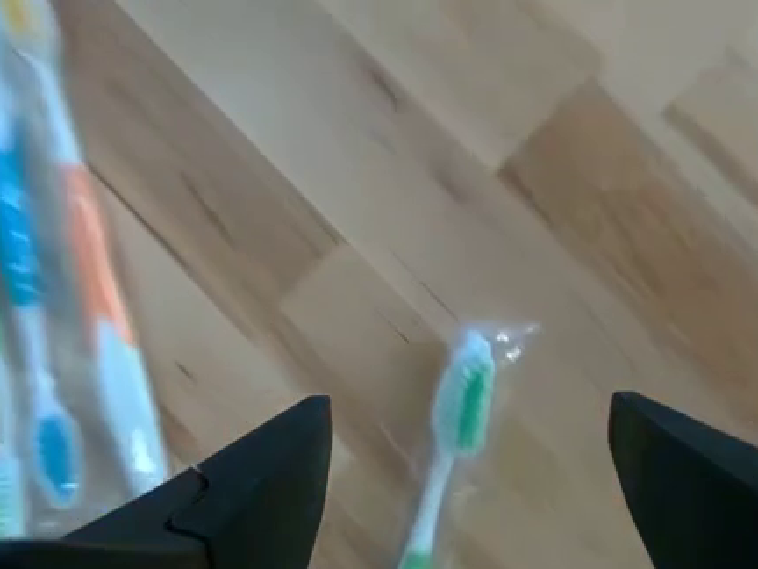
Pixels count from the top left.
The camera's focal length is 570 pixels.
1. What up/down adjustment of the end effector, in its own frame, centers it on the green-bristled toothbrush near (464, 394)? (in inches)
Down 0.8 inches.
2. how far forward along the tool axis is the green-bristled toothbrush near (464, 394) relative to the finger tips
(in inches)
About 1.8 inches.
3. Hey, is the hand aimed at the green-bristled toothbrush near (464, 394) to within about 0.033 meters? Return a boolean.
true
